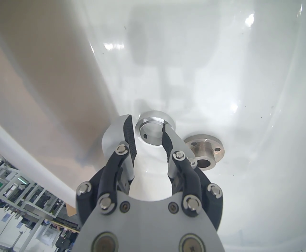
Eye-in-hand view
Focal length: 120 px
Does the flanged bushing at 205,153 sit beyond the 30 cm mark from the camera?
no
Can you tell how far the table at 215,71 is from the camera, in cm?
approximately 9.8 cm
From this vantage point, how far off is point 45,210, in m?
approximately 2.829 m
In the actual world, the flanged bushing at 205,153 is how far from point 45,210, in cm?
approximately 452.3 cm
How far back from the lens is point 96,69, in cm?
approximately 10.9 cm
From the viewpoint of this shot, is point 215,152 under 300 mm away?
yes
